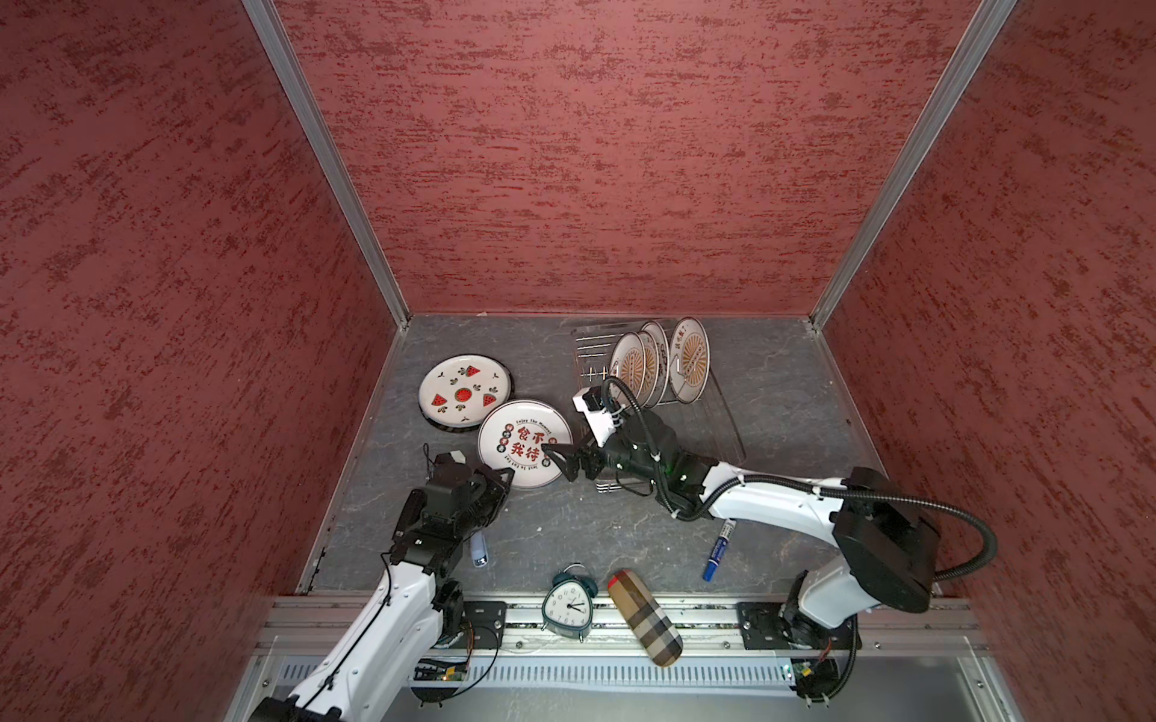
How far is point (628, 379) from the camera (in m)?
1.00
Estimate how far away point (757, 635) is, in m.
0.74
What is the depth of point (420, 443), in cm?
98.7
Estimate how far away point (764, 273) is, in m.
1.18
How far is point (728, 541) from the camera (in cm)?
83.9
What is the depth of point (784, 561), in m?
0.83
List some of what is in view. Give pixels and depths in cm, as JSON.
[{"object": "white plate red dots", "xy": [650, 327], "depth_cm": 101.5}, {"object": "plaid cylindrical case", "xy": [665, 646], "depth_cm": 70.5}, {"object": "black rectangular block", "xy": [403, 535], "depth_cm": 64.3}]
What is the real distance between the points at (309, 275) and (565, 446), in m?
0.63
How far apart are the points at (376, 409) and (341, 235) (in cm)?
41.9
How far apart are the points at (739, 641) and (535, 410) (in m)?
0.57
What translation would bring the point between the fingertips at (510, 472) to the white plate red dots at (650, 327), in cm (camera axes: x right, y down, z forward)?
29.6, -29.6, 15.6
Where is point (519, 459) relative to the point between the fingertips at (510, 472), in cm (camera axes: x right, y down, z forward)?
1.3, -1.9, 2.2
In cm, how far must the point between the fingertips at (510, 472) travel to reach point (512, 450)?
4.5
